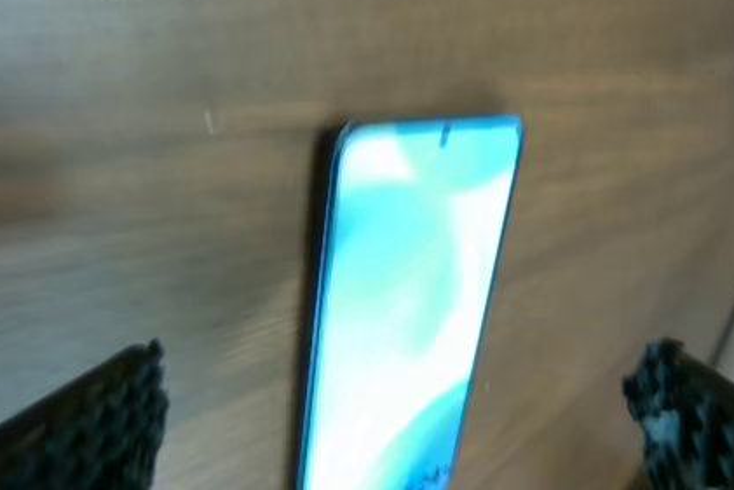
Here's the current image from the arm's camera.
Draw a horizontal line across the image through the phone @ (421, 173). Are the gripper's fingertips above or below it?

Below.

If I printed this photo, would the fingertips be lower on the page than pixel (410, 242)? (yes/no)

Yes.

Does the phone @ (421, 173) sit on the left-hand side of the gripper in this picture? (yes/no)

No.

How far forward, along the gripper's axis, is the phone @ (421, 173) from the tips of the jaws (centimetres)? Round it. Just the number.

7

